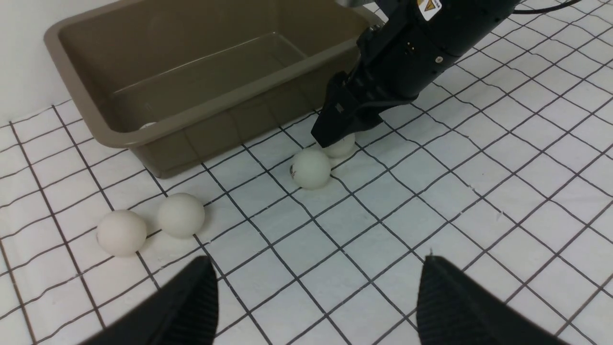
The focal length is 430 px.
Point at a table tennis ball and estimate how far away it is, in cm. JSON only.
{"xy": [122, 226], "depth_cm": 36.2}
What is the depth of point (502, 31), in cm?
59.2
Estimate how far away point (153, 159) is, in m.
0.390
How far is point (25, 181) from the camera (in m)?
0.437
